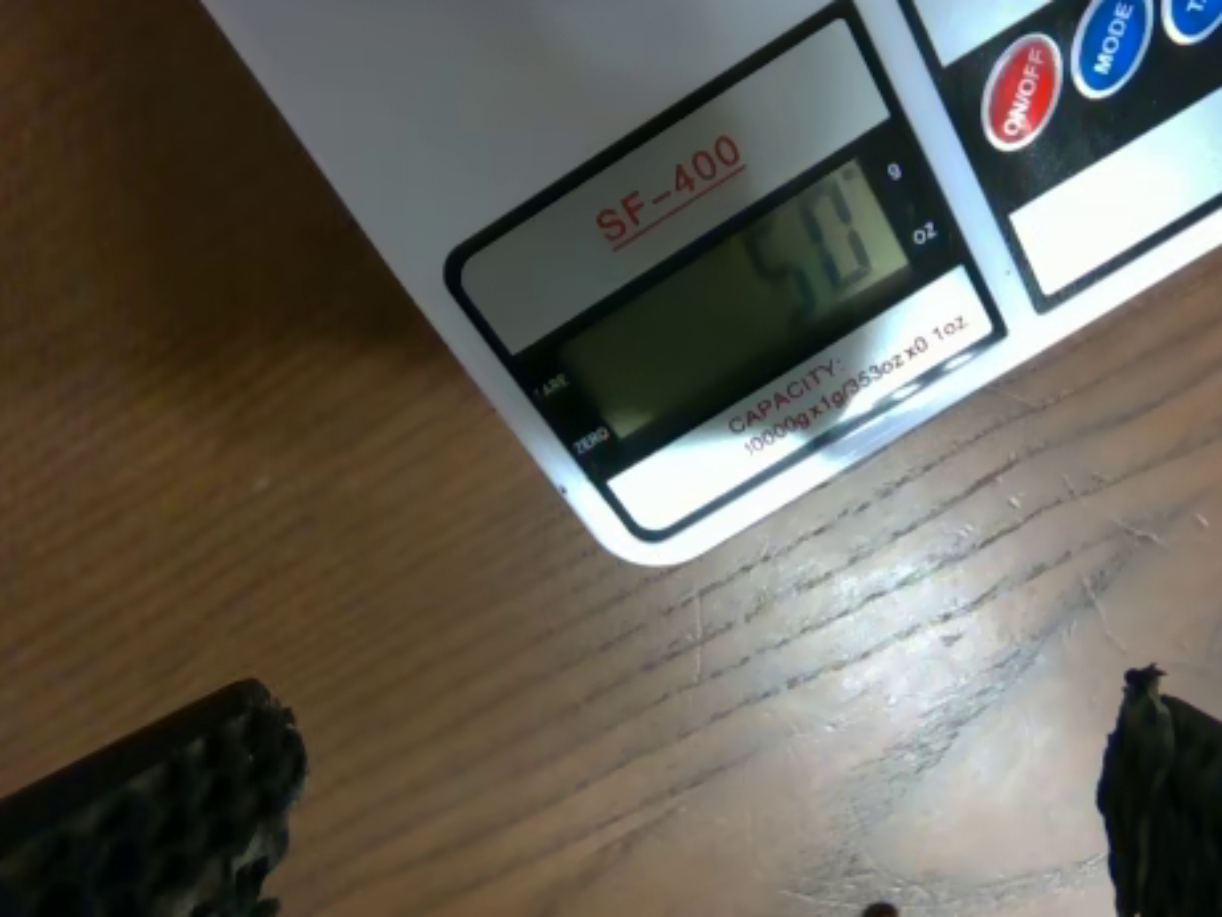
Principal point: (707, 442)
Prompt: Provide the 3D position vector of the display in the camera's frame, axes x right, y down, z forward, in mm.
Response: (0, -17, 131)

